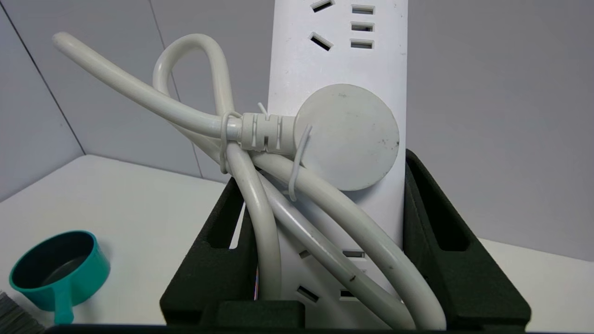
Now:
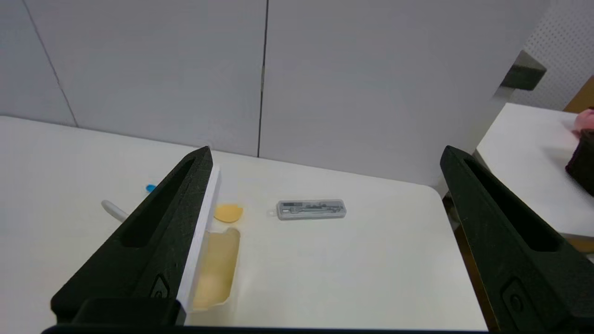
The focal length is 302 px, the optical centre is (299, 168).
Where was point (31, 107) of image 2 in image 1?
[168, 159]
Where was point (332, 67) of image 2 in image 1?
[474, 114]
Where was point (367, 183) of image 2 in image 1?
[519, 256]
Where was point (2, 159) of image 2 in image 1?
[143, 207]
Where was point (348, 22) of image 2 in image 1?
[501, 59]
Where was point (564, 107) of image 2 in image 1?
out of view
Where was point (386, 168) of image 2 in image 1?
[548, 237]
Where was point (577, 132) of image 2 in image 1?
out of view
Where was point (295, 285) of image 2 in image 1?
out of view
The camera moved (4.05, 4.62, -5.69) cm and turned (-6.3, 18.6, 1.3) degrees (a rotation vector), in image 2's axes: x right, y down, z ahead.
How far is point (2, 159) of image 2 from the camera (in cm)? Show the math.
Same point in image 1: (143, 207)
Lens distortion: small
With the camera's turn undone = (143, 207) rotated by (6.3, -18.6, -1.3) degrees = (-9, 185)
Disparity in y = 185 - 159 = 26 px
Pixels from centre = 185 - 168 = 17 px
Depth = (focal length · move down - pixels from centre · move ahead) / disparity = (302 · 4.62 - 17 · (-5.69)) / 26 = (1395.24 - (-96.73)) / 26 = 1491.97 / 26 = 57.4 cm
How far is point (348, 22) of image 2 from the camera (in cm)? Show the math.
Same point in image 1: (501, 59)
Lens distortion: small
With the camera's turn undone = (501, 59) rotated by (6.3, -18.6, -1.3) degrees = (384, 35)
Disparity in x = 384 - 348 = 36 px
Pixels from centre = 384 - 299 = 85 px
Depth = (focal length · move right - pixels from centre · move ahead) / disparity = (302 · 4.05 - 85 · (-5.69)) / 36 = (1223.1 - (-483.65)) / 36 = 1706.75 / 36 = 47.4 cm
